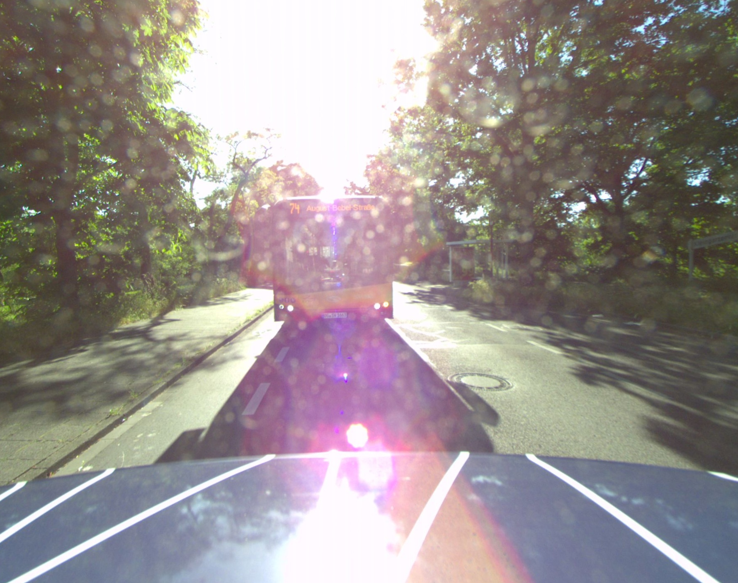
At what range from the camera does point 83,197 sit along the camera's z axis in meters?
10.7

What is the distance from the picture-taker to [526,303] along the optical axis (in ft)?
40.9

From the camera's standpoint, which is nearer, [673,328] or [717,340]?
[717,340]

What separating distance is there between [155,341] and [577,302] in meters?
11.3

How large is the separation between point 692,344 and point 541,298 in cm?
470

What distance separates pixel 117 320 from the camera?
8.56 m

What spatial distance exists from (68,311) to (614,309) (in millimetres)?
14005

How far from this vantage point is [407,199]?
3036 centimetres

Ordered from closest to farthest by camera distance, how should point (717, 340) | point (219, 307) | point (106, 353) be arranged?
1. point (106, 353)
2. point (717, 340)
3. point (219, 307)

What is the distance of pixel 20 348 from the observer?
5.81 m

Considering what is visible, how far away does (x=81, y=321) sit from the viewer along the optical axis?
25.1 feet

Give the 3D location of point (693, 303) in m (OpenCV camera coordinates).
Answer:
(7.57, 0.24, 9.66)

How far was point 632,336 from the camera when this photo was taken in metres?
8.54

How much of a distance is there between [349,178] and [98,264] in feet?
136

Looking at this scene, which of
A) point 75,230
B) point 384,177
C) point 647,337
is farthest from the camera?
point 384,177

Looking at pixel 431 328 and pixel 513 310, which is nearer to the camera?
pixel 431 328

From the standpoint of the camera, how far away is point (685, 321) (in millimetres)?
8818

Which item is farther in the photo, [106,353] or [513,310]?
[513,310]

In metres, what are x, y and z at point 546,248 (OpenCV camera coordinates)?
(13.46, -3.45, 30.20)

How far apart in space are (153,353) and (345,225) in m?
4.37

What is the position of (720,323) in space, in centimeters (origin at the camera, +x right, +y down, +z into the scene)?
(678, 58, 805)

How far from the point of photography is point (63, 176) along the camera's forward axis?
26.7 ft

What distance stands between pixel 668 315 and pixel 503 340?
3.89 m
